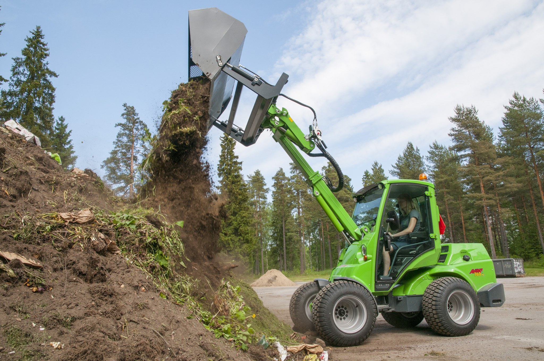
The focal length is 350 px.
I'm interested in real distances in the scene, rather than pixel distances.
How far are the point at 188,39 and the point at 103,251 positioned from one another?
10.4 feet

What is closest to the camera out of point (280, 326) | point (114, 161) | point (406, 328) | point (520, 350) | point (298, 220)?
point (520, 350)

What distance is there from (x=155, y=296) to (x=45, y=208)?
68.8 inches

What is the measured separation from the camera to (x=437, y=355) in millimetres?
4098

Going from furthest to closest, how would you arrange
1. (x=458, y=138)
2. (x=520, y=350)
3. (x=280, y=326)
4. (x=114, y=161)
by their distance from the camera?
(x=458, y=138), (x=114, y=161), (x=280, y=326), (x=520, y=350)

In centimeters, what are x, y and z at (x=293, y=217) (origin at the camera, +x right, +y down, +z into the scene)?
(272, 480, 4469)

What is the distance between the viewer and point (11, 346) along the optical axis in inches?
93.9

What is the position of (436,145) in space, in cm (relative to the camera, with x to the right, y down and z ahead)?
(1764, -377, 3725)

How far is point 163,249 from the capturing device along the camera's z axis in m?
4.18

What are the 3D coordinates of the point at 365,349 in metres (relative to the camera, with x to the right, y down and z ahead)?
(1.24, 2.24, 4.59)

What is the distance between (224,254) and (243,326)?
201cm

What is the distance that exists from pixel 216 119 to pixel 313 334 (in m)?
3.75

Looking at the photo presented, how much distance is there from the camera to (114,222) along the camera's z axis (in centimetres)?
404

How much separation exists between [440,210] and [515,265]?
85.2 ft

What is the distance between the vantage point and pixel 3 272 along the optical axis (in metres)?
2.92

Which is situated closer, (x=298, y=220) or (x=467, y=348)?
(x=467, y=348)

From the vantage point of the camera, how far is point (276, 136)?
19.3 feet

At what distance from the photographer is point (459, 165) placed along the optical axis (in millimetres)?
31781

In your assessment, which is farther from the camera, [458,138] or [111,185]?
[458,138]

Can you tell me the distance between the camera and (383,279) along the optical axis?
547 centimetres

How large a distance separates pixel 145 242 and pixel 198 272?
0.88 metres

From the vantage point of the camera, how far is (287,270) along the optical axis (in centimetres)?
4609

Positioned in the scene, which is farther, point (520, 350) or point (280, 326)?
point (280, 326)
